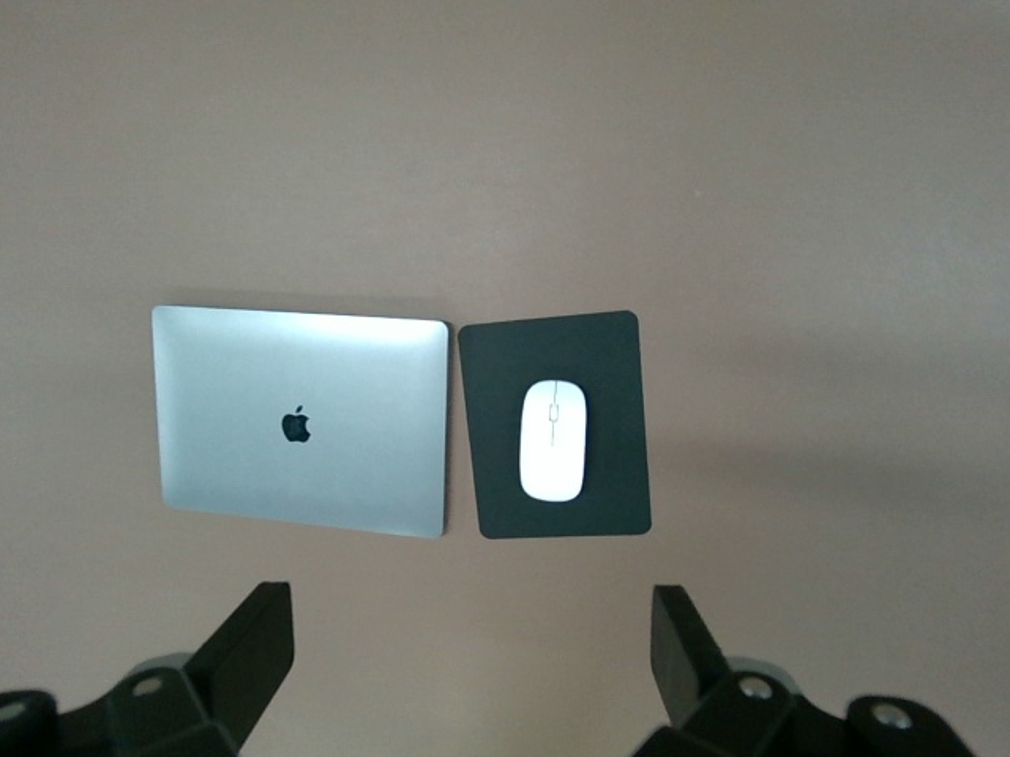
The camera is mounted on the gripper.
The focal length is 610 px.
Numbering the items starting from the image's right edge, which gets number 1, the laptop or the white mouse?
=> the white mouse
To check whether a tray fits between them, you run a ruler from the white mouse toward the laptop. Which way in the picture does it point, right or left?
=> left
With a close-up lens at one fixed working distance, which of the white mouse or the laptop would take less scanning to image completely?
=> the white mouse
Would someone be mistaken to describe the white mouse as smaller than the laptop?
=> no
